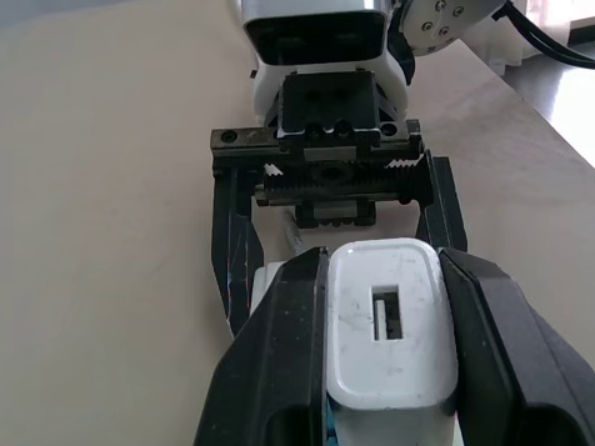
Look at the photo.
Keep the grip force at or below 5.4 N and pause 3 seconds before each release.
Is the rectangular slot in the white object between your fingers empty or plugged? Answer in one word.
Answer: Empty
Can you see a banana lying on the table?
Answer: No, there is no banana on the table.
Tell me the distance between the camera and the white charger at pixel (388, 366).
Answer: 7.5 cm
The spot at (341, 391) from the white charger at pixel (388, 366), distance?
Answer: 0.8 cm
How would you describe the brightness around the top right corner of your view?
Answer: Bright, with glare on the floor
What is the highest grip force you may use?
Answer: The highest grip force I may use is 5.4 N.
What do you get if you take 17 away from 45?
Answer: 28
